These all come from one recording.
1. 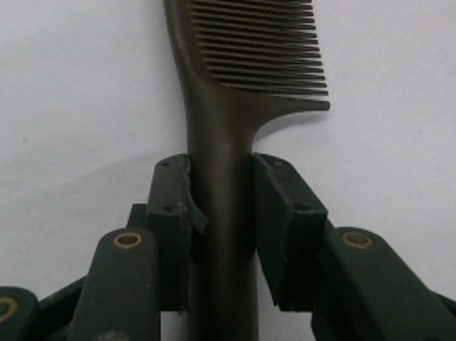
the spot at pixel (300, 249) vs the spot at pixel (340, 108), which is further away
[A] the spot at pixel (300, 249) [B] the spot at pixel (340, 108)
B
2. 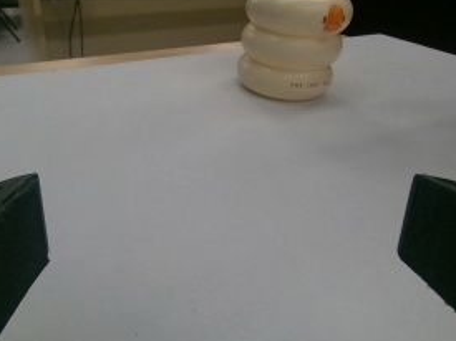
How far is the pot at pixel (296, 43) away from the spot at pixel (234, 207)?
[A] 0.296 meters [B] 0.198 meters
B
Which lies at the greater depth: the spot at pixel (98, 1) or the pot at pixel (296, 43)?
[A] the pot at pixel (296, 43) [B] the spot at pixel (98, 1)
B
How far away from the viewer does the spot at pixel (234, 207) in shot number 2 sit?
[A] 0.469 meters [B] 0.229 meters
B
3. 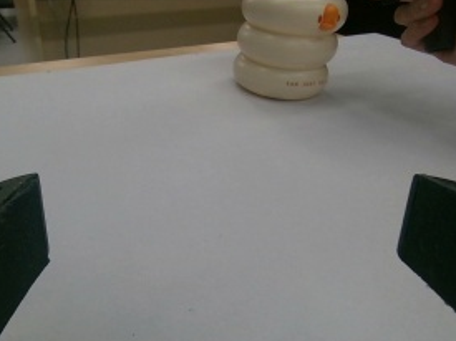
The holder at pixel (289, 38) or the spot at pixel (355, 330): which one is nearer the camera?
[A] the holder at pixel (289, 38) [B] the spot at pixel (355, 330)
B
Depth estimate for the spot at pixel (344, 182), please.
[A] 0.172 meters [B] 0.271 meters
B
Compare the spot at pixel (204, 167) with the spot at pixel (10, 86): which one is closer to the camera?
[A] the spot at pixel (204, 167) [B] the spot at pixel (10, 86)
A
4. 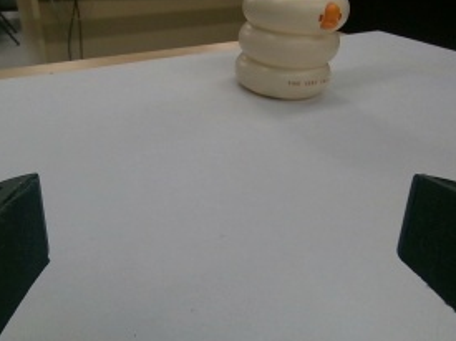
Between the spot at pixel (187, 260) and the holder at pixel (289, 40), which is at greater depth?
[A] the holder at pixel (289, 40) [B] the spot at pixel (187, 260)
A
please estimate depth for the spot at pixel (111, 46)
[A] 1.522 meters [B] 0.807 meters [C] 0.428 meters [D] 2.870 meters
A
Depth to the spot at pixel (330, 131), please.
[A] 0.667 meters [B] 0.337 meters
B
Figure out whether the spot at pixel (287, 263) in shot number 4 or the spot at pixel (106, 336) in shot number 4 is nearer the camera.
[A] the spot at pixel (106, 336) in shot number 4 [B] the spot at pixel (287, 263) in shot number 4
A
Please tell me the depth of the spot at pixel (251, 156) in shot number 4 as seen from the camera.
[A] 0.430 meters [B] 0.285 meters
B
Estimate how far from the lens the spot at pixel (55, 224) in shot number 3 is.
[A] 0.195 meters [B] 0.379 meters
A
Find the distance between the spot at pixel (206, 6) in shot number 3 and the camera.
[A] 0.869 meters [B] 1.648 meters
B
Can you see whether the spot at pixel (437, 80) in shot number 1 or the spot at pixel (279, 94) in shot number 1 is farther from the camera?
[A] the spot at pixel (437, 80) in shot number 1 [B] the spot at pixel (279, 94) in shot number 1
A
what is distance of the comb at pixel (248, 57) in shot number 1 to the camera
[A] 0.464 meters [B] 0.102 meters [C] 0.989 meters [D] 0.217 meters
B
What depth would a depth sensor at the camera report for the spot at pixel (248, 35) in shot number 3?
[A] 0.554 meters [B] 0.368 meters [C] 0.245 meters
B
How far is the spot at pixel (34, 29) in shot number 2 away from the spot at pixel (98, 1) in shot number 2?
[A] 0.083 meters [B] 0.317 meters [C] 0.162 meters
B
